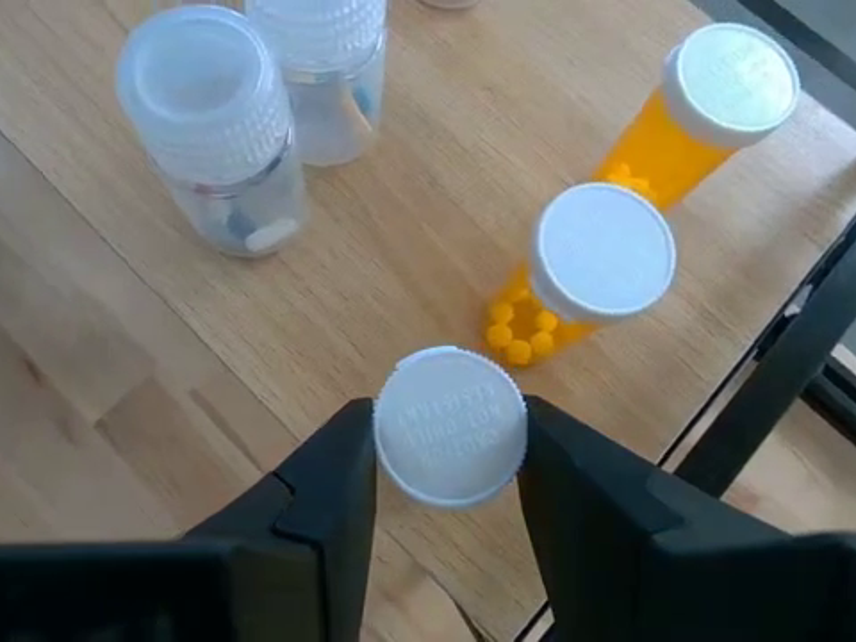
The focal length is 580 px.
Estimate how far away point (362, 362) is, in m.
0.158
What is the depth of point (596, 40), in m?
0.188
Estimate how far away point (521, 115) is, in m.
0.179
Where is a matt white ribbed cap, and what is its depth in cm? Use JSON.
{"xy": [732, 82], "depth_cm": 11.5}
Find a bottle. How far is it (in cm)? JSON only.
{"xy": [596, 275], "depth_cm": 11.0}
